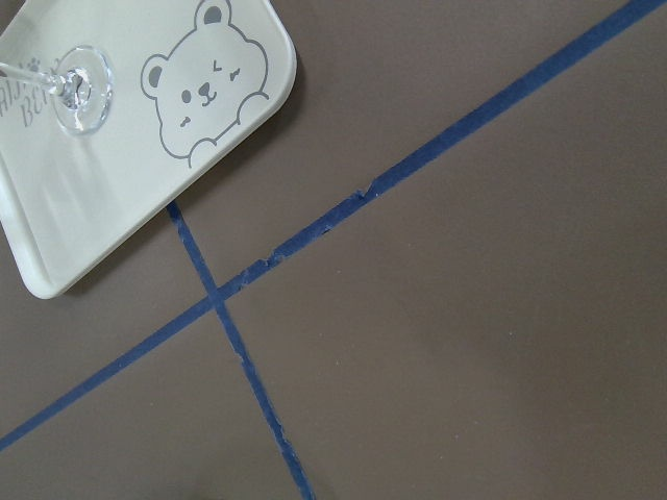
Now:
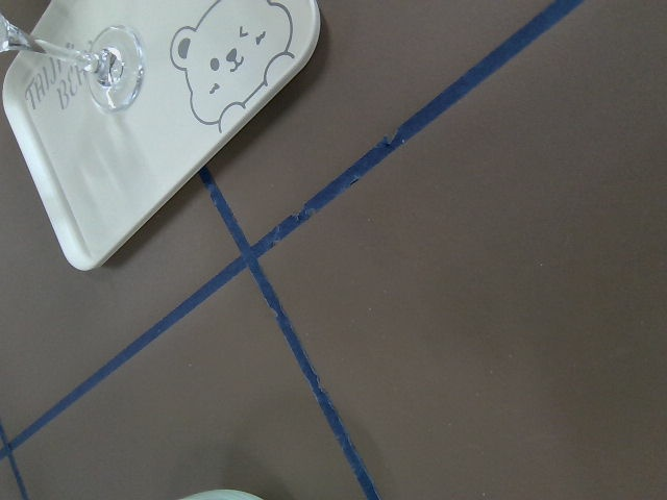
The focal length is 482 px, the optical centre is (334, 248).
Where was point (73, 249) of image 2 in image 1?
[32, 275]
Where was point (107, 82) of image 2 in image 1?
[74, 105]
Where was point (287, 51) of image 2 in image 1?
[261, 91]
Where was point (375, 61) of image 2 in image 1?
[351, 111]
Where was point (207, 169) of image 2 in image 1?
[176, 204]
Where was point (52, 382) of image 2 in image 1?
[8, 409]
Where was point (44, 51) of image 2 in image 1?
[5, 75]
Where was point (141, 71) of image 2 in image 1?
[109, 93]
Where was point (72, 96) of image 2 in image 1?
[36, 114]
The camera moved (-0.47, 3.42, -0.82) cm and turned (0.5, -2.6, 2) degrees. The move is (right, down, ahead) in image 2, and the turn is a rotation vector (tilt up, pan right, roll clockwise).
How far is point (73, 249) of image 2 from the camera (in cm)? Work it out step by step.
Match in image 1: (32, 275)
Lens distortion: small
Without the rotation = (32, 275) rotated by (-0.5, 2.6, -2) degrees = (63, 288)
Shift in y = 288 - 249 = 39 px
Pixels from centre = 288 - 248 = 40 px
Depth = (focal length · move down - pixels from centre · move ahead) / shift = (482 · 3.42 - 40 · (-0.82)) / 39 = (1648.44 - (-32.8)) / 39 = 1681.24 / 39 = 43.1 cm
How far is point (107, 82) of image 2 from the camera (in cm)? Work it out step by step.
Match in image 1: (74, 105)
Lens distortion: small
Without the rotation = (74, 105) rotated by (-0.5, 2.6, -2) degrees = (98, 121)
Shift in y = 121 - 82 = 39 px
Pixels from centre = 121 - 248 = -127 px
Depth = (focal length · move down - pixels from centre · move ahead) / shift = (482 · 3.42 - (-127) · (-0.82)) / 39 = (1648.44 - 104.14) / 39 = 1544.3 / 39 = 39.6 cm
